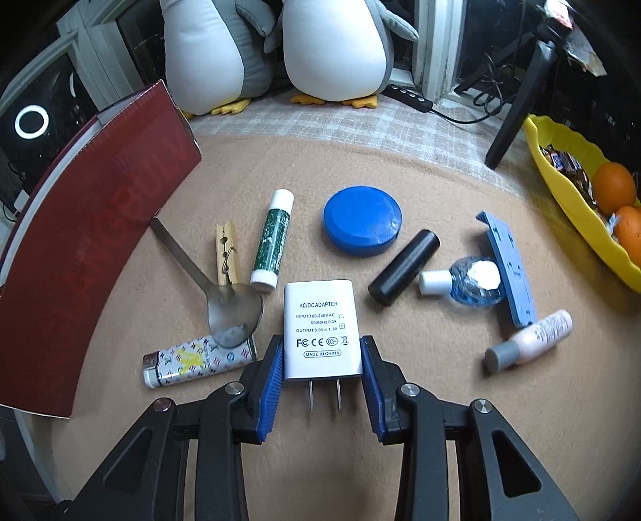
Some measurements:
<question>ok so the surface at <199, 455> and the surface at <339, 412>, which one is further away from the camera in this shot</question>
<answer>the surface at <339, 412></answer>
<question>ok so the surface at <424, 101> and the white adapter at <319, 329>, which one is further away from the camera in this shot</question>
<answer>the surface at <424, 101></answer>
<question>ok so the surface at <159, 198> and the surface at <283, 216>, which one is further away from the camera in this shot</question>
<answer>the surface at <159, 198></answer>
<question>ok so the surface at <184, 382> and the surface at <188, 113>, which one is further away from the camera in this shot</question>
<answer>the surface at <188, 113></answer>
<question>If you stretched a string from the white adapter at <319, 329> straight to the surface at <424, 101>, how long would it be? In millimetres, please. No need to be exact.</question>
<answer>289 mm</answer>
